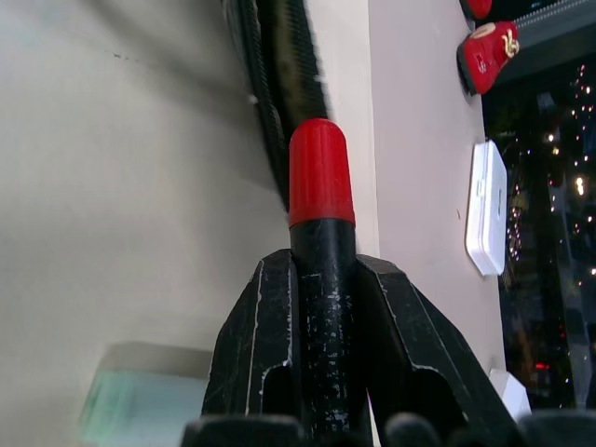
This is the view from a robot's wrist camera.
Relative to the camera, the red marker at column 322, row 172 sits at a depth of 3.7 inches.
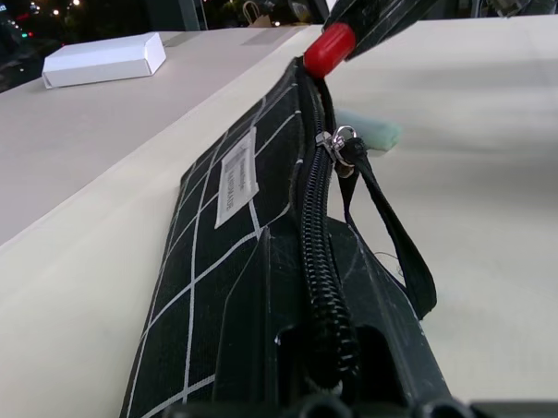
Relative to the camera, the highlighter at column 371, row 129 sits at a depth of 10.8 inches.
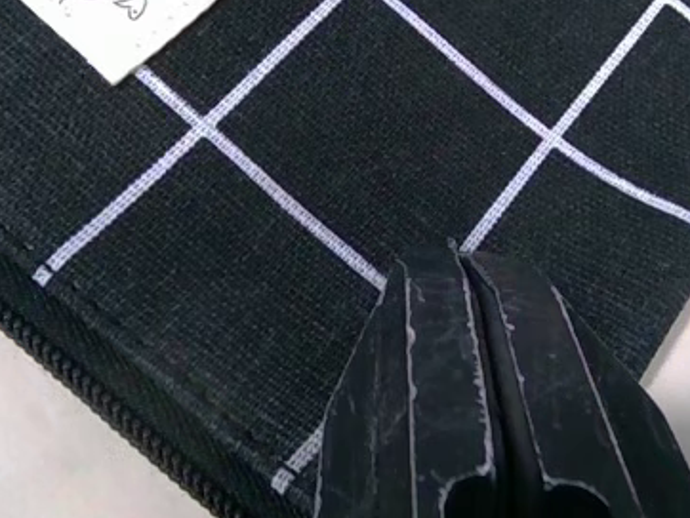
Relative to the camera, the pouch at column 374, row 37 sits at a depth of 4.6 inches.
